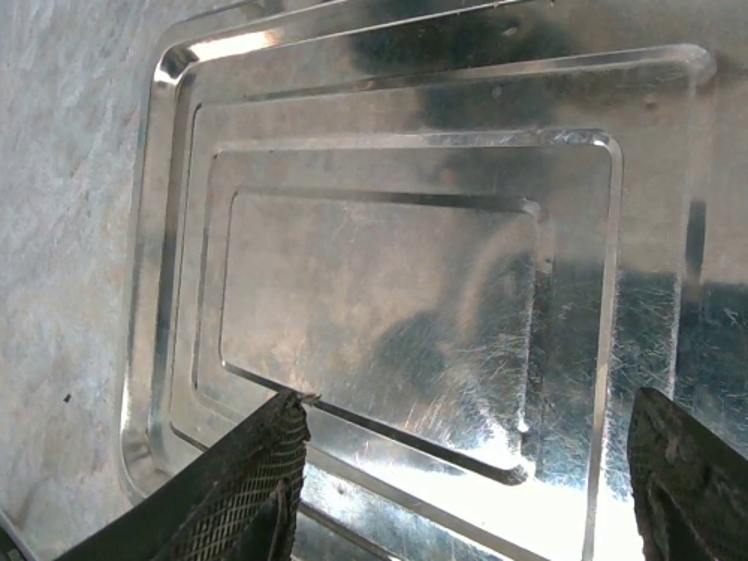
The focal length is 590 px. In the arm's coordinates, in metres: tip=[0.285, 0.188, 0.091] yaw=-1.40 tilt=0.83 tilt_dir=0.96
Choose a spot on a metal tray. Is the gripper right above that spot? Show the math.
Metal tray: at (486, 184)
Where the gripper would land: (649, 358)
Offset right in the picture ≈ -0.053 m
Offset up in the picture ≈ 0.052 m
Picture right, in the arm's axes = (cos(yaw), sin(yaw)) = (cos(-1.40), sin(-1.40)) = (0.170, -0.985)
Picture up, in the arm's axes = (-sin(yaw), cos(yaw)) = (0.985, 0.170)
Move = offset right × picture right + offset up × picture up = -0.053 × (0.170, -0.985) + 0.052 × (0.985, 0.170) = (0.042, 0.061) m
Goal = tip + move = (0.285, 0.188) + (0.042, 0.061) = (0.327, 0.249) m
Length of the move = √(0.042² + 0.061²) = 0.074 m
Lined up (within 0.02 m)? 0.074 ≥ 0.02, so no
